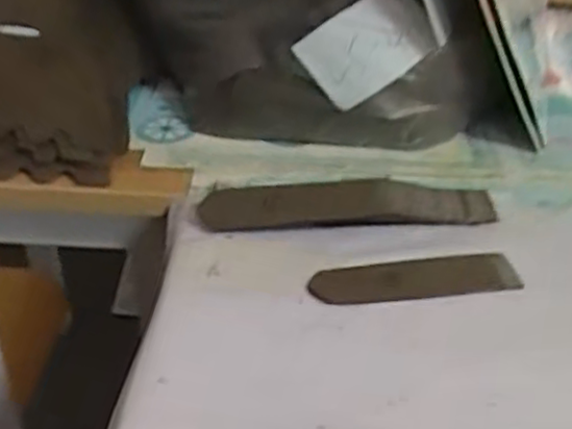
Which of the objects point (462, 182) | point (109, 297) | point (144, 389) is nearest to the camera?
point (144, 389)

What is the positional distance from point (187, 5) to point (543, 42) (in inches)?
14.28

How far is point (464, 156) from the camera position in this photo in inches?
20.13

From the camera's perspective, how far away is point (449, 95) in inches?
20.42

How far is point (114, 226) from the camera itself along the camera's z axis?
19.33 inches

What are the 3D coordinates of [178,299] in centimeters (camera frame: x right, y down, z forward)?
(-5.3, 4.2, 37.7)

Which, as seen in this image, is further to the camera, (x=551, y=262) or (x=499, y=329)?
(x=551, y=262)

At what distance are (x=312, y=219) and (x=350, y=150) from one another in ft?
0.292

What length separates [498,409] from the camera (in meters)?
0.324

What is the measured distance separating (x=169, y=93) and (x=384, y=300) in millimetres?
271

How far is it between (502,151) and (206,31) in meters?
0.223

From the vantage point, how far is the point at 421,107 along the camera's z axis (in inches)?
19.82

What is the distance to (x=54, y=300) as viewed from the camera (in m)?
1.409

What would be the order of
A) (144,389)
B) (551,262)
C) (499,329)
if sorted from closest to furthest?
(144,389) → (499,329) → (551,262)

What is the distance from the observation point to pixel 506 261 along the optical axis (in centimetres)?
42.7

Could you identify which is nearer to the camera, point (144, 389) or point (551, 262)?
point (144, 389)

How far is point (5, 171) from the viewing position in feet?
1.552

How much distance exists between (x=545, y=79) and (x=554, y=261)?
0.282 meters

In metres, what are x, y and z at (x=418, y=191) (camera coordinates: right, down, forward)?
(0.079, -0.014, 0.451)

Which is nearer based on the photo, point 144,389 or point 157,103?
point 144,389

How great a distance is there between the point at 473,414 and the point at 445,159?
22.5 centimetres

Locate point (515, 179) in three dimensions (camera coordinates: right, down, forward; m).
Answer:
(0.150, -0.023, 0.498)

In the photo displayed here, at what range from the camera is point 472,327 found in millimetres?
373
